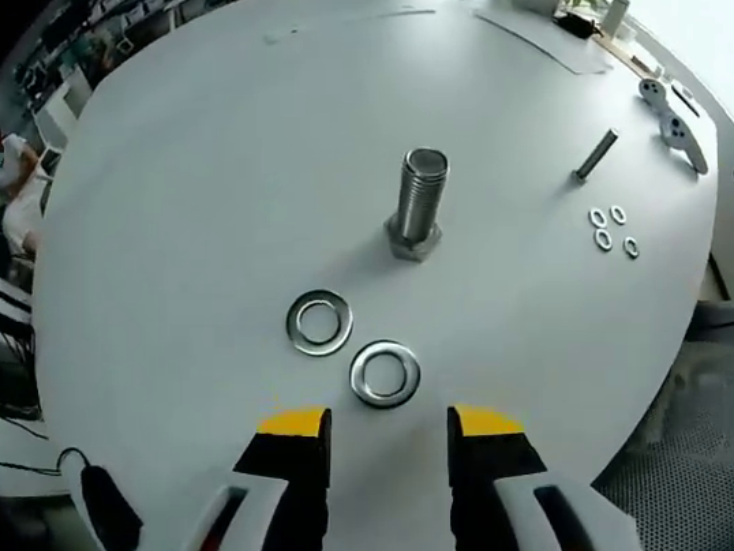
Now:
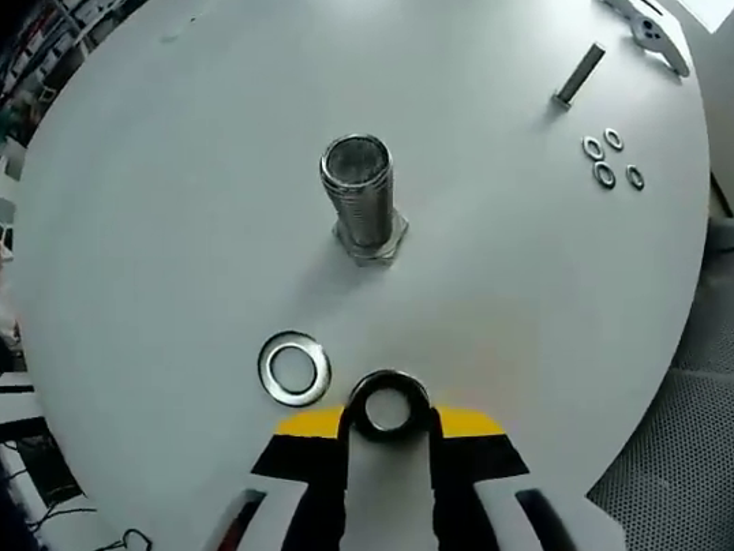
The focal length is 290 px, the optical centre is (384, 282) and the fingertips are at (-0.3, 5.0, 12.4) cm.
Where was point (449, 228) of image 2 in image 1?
[471, 248]
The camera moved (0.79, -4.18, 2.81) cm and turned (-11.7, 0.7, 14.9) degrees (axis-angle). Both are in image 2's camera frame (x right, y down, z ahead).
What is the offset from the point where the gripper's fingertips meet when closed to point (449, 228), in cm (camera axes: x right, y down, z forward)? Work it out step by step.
Same point in image 1: (471, 248)
Lens distortion: small
With the camera's turn undone = (471, 248) rotated by (11.7, -0.7, -14.9) degrees = (452, 164)
Shift in y = 164 - 228 = -64 px
Pixels from centre = 164 - 282 = -118 px
Depth = (focal length · move down - pixels from centre · move ahead) / shift = (290 · (-4.18) - (-118) · 2.81) / (-64) = (-1212.2 - (-331.58)) / (-64) = -880.62 / (-64) = 13.8 cm
Right of the camera = (x - centre x) · depth / focal length = (449 - 384) · 13.8 / 290 = 3.1 cm
Down from the camera = (y - centre y) · depth / focal length = (228 - 282) · 13.8 / 290 = -2.6 cm
From the fingertips = (right, down, depth) - fingertips = (3.1, -2.6, 13.8) - (-0.3, 5.0, 12.4) = (3.4, -7.6, 1.4) cm
Would closing now pinch that exact spot? no
